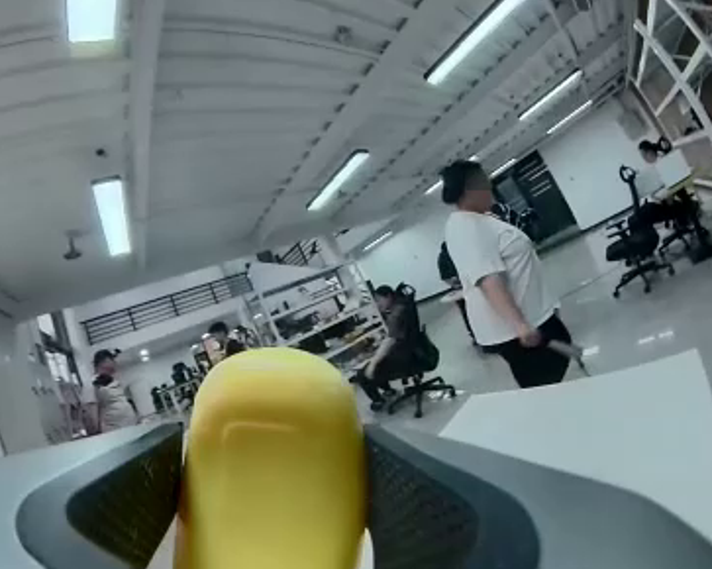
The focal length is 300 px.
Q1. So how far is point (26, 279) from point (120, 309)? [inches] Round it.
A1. That's roughly 68 inches.

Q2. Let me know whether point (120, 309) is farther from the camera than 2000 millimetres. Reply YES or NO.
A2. YES.

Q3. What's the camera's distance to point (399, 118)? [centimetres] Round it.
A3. Roughly 312 centimetres.

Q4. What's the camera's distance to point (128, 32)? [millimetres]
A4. That's 853 millimetres.

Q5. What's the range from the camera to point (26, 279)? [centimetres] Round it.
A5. 184 centimetres, roughly.

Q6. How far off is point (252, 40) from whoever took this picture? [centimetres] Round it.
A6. About 135 centimetres from the camera.

